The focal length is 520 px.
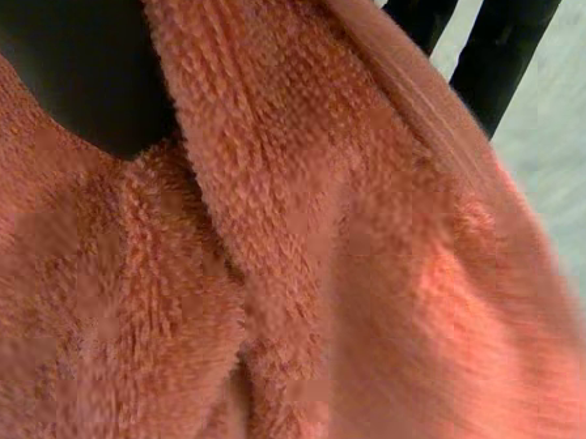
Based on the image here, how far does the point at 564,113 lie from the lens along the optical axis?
0.531 meters

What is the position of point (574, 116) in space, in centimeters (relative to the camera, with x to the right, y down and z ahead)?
(29.0, -10.6, 52.8)

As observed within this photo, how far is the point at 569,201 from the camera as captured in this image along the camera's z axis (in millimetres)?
540

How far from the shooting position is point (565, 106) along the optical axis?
1.737 ft

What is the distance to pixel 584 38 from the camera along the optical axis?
0.516m

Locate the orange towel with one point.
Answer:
(300,272)

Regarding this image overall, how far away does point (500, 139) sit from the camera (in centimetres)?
55.4

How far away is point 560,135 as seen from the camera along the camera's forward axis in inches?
21.05

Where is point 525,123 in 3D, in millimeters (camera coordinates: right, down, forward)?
(246, -102, 544)

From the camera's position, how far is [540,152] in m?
0.543

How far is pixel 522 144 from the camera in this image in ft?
1.795
